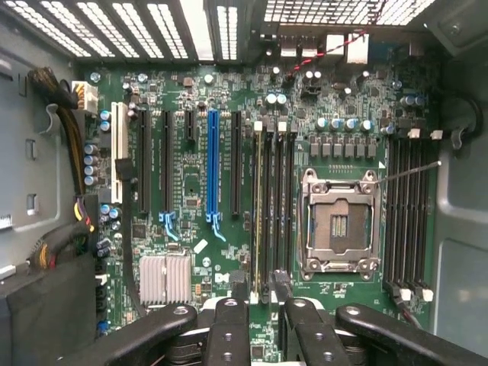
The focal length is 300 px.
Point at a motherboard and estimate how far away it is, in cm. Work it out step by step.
Position in the image: (210, 225)
Edge pixels: (100, 216), (431, 208)
Size in pixels = √((431 − 100)² + (216 − 208)²) = 331 px
Actual size ≈ 30.1 cm
Distance from the camera = focal length × actual size ÷ size in pixels = 300 × 30.1 ÷ 331 = 27.3 cm
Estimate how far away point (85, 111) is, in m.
0.252
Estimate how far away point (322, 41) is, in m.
0.251
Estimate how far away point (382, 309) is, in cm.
28.3
